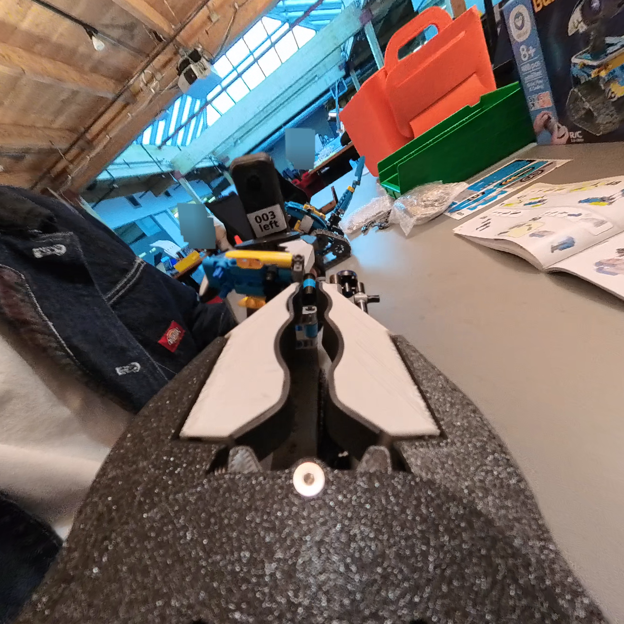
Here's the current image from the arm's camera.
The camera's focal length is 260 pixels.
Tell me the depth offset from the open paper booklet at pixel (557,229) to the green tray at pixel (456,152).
About 26.1 centimeters.

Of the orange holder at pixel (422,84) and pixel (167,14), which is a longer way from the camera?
Pixel (167,14).

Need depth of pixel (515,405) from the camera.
About 18.5 centimeters.

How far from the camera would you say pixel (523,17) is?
About 38.0 centimeters.

